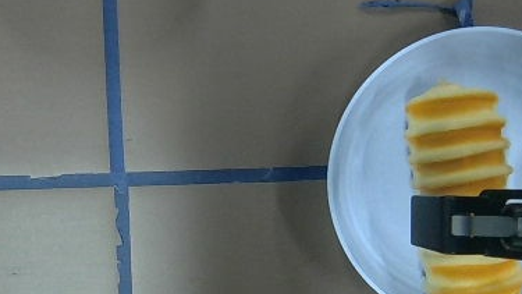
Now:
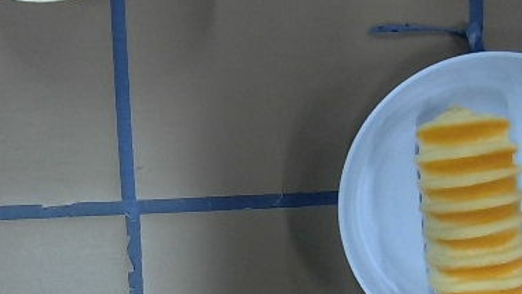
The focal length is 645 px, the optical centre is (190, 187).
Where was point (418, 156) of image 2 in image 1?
[407, 131]
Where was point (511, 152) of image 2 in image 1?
[499, 126]
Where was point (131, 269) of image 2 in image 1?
[119, 242]
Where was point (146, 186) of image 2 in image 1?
[135, 158]
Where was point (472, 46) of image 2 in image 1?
[462, 22]
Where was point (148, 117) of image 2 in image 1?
[138, 89]
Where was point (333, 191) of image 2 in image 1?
[322, 166]
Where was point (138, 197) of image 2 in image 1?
[127, 169]
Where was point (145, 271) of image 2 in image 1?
[133, 244]
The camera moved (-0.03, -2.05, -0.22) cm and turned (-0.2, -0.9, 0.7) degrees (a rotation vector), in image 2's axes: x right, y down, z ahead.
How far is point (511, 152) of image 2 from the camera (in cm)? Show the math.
Same point in image 1: (499, 126)
Lens distortion: small
Without the rotation = (499, 126) rotated by (0.2, 0.9, -0.7) degrees = (511, 119)
Shift in y = 119 − 152 = -33 px
Pixels from centre = 119 − 187 = -68 px
Depth = (focal length × move down − pixels from centre × move ahead) ÷ shift = (645 × (-2.05) − (-68) × (-0.22)) ÷ (-33) = (-1322.25 − 14.96) ÷ (-33) = -1337.21 ÷ (-33) = 40.5 cm
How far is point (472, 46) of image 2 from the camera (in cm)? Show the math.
Same point in image 1: (462, 22)
Lens distortion: small
Without the rotation = (462, 22) rotated by (0.2, 0.9, -0.7) degrees = (472, 15)
Shift in y = 15 − 46 = -31 px
Pixels from centre = 15 − 187 = -172 px
Depth = (focal length × move down − pixels from centre × move ahead) ÷ shift = (645 × (-2.05) − (-172) × (-0.22)) ÷ (-31) = (-1322.25 − 37.84) ÷ (-31) = -1360.09 ÷ (-31) = 43.9 cm
